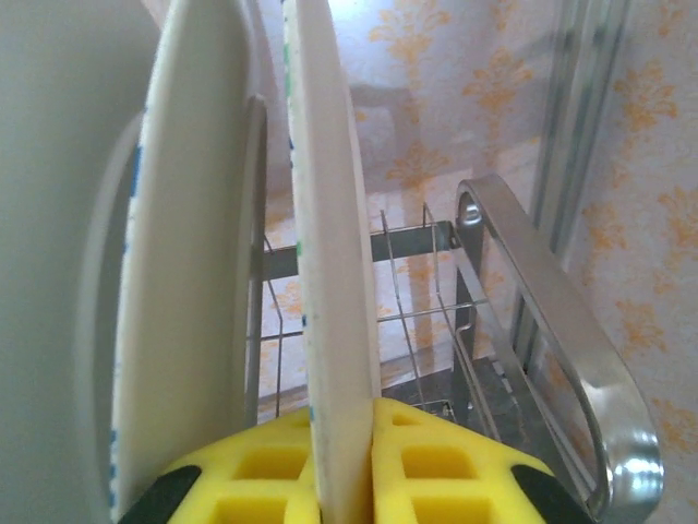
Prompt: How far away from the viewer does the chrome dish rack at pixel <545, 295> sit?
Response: approximately 18.6 cm

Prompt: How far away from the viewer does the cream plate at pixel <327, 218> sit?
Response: approximately 6.2 cm

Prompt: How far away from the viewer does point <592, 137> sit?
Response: approximately 36.5 cm

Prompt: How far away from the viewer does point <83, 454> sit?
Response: approximately 9.9 cm

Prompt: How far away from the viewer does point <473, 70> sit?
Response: approximately 33.9 cm

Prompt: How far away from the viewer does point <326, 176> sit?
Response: approximately 6.4 cm

